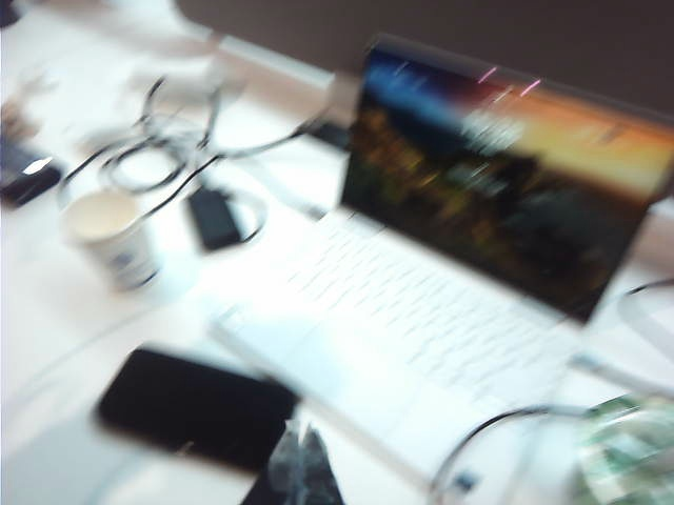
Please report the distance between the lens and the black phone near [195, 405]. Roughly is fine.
41 centimetres

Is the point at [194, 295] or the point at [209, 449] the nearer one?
the point at [209, 449]

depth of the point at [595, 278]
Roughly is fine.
43 centimetres

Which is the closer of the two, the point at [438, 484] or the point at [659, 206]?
the point at [438, 484]

